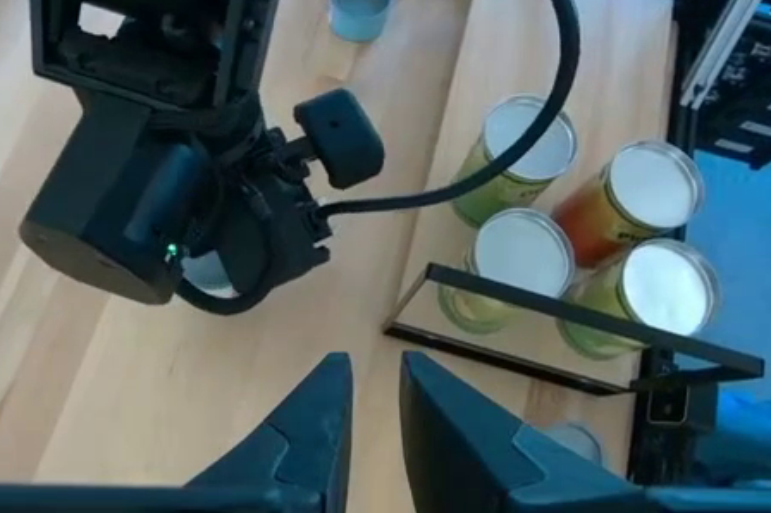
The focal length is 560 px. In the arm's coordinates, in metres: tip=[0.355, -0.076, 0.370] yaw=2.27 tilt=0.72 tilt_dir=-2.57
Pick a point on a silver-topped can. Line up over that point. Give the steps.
Silver-topped can: pixel (518, 252)
Going straight down, the gripper lands at: (282, 467)
Gap right in the picture ~ 0.148 m
Gap up in the picture ~ 0.131 m
Picture right, in the arm's axes = (cos(yaw), sin(yaw)) = (cos(2.27), sin(2.27)) = (-0.644, 0.765)
Picture up, in the arm's axes = (-sin(yaw), cos(yaw)) = (-0.765, -0.644)
Move = gap right * picture right + gap up * picture up = 0.148 * (-0.644, 0.765) + 0.131 * (-0.765, -0.644) = (-0.196, 0.029) m
Target = tip + move = (0.355, -0.076) + (-0.196, 0.029) = (0.159, -0.047) m
Length of the move = sqrt((-0.196)**2 + 0.029**2) = 0.198 m
Lined up before the move (within 0.02 m)? 0.198 >= 0.02, so no
